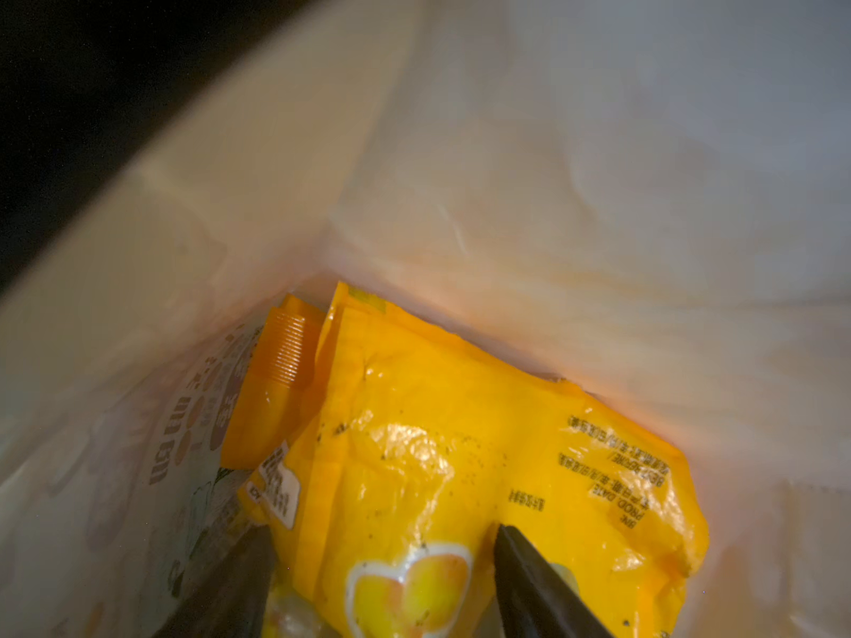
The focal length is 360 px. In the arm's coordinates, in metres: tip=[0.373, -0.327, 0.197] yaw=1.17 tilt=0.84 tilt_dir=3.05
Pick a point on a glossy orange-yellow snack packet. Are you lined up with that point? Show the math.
Glossy orange-yellow snack packet: at (467, 442)
Going straight down, the gripper lands at: (377, 545)
Error right in the image ≈ 0.024 m
Error up in the image ≈ 0.024 m
Image right, in the arm's axes = (cos(yaw), sin(yaw)) = (cos(1.17), sin(1.17)) = (0.390, 0.921)
Image up, in the arm's axes = (-sin(yaw), cos(yaw)) = (-0.921, 0.390)
Move = error right · image right + error up · image up = 0.024 · (0.390, 0.921) + 0.024 · (-0.921, 0.390) = (-0.013, 0.031) m
Goal = tip + move = (0.373, -0.327) + (-0.013, 0.031) = (0.360, -0.296) m
Distance to move = √((-0.013)² + 0.031²) = 0.034 m
Lined up (within 0.02 m)? 0.034 ≥ 0.02, so no
